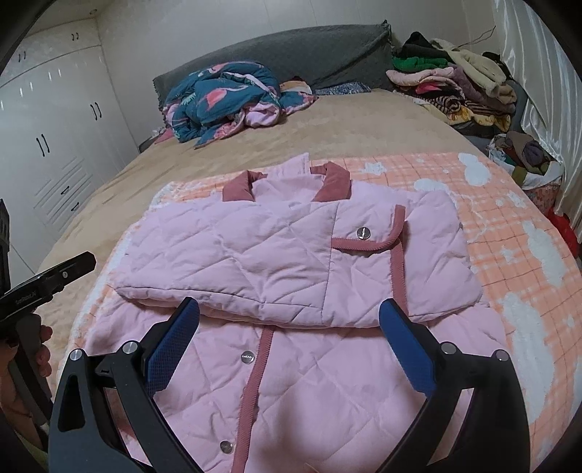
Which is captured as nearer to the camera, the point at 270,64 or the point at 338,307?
the point at 338,307

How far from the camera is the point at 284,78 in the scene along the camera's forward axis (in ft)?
4.74

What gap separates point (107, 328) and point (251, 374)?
0.25m

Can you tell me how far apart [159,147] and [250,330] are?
1543mm

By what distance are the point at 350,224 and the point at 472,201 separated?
304mm

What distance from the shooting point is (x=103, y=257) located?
0.44 metres

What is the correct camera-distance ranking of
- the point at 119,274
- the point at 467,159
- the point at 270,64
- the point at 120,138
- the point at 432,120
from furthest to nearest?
the point at 120,138
the point at 270,64
the point at 432,120
the point at 467,159
the point at 119,274

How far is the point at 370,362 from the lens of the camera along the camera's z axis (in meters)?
0.17

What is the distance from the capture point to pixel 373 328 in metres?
0.20

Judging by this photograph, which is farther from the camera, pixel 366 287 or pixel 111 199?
pixel 111 199

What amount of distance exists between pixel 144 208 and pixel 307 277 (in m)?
0.60

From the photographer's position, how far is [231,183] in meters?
0.43

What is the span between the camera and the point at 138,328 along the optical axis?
243 mm

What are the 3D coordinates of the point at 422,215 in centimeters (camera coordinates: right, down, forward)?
(16.8, -3.0, 25.0)

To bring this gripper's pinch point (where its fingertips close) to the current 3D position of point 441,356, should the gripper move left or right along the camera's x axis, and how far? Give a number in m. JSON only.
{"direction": "right", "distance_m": 0.053}

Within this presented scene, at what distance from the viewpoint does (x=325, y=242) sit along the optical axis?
24.8cm

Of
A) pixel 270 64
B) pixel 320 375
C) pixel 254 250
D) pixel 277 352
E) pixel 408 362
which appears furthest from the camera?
pixel 270 64

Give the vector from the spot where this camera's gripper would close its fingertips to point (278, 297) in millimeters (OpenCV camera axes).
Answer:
(-13, 20, 87)

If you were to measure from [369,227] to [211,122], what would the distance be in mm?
1007

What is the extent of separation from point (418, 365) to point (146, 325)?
312 millimetres

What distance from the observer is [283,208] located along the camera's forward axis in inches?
11.03

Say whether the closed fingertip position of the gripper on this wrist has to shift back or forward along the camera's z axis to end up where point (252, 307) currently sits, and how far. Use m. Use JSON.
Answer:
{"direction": "forward", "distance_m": 0.082}

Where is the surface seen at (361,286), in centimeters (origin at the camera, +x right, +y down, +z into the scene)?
(6.7, 4.4, 20.3)

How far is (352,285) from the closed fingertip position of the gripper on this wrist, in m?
0.10

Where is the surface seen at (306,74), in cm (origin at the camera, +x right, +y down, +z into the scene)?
(13.1, -129.1, 140.7)

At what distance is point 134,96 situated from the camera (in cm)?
167.1

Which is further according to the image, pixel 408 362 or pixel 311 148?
pixel 311 148
